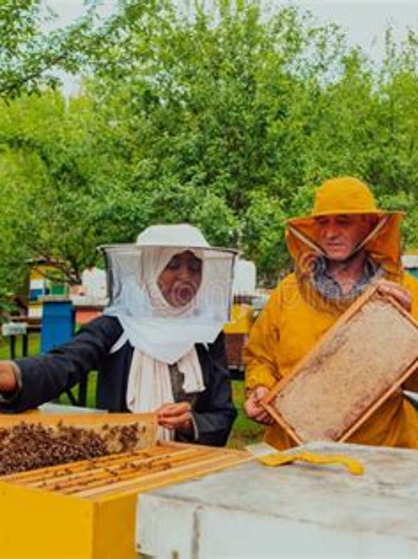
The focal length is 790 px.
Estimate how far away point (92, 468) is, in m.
1.665
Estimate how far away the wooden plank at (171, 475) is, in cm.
153.8
